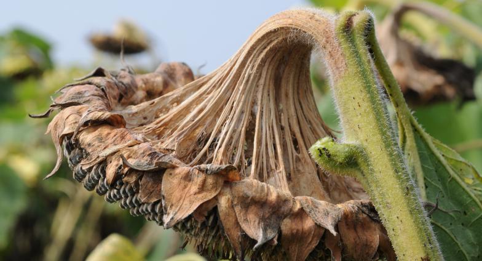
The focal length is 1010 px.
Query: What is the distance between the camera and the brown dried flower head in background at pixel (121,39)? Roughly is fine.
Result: 251 cm from the camera.
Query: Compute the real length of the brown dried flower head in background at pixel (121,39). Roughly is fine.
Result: That's around 15 cm.
